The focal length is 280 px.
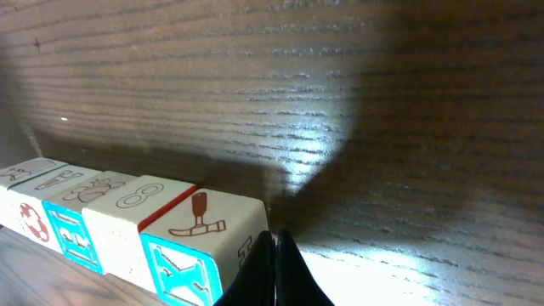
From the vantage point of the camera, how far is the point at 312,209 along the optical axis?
3.53 inches

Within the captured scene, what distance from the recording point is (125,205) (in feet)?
0.32

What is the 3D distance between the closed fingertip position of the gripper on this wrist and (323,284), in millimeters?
24

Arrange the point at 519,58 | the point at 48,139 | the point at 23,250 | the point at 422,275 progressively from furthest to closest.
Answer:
the point at 23,250 > the point at 48,139 > the point at 422,275 > the point at 519,58

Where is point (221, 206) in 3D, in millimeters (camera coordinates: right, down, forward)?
(-17, 19, 96)

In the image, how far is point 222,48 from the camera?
0.272ft

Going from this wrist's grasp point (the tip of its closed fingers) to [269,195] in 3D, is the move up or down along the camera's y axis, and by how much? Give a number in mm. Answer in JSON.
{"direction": "up", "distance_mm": 20}

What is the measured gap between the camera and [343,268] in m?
0.09

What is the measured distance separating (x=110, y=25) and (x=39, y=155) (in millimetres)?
112

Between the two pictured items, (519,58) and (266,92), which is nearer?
(519,58)

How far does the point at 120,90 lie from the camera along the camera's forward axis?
11.0cm

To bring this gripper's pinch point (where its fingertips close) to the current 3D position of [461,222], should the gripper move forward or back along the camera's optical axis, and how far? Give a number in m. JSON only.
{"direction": "back", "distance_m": 0.024}

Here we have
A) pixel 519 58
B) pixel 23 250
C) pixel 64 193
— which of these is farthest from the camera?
pixel 23 250

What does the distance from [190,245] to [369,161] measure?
2.19 inches

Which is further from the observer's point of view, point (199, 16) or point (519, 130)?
point (199, 16)

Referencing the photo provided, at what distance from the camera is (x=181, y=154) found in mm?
108

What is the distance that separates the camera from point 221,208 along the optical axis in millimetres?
95

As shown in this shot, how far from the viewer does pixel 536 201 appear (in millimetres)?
62

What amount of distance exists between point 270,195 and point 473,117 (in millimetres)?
61

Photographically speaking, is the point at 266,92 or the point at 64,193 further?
the point at 64,193

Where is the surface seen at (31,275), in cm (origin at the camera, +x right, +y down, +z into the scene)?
(-22.9, 11.9, 26.3)

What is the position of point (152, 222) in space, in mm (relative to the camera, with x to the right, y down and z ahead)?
(-39, 23, 91)

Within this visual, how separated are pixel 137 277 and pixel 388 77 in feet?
0.34

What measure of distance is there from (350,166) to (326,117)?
15 mm

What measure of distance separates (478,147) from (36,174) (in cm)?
18.2

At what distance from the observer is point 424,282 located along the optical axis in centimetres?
8.1

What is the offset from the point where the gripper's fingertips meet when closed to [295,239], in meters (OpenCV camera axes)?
(0.009, -0.004, 0.003)
